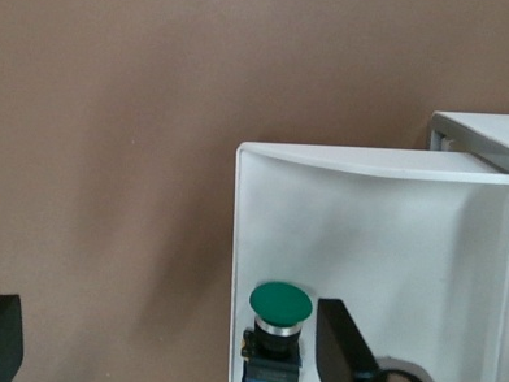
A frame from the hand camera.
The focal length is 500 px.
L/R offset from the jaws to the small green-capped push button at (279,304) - Right by 6 centimeters
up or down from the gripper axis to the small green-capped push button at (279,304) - Down
